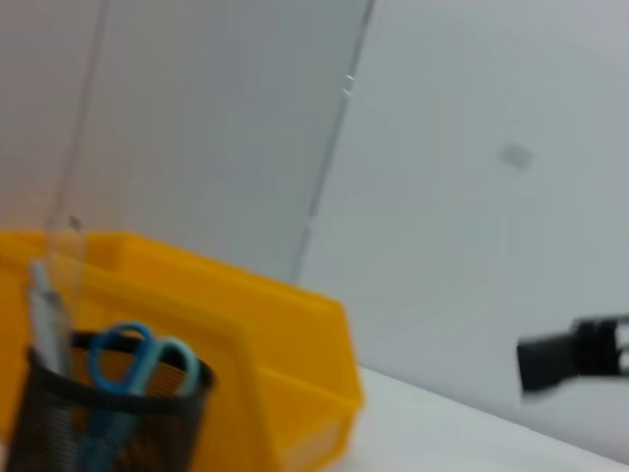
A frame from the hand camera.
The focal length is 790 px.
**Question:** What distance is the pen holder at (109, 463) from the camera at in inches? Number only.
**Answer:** 13

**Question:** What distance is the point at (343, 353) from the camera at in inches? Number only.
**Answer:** 21

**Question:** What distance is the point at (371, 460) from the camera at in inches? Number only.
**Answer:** 24

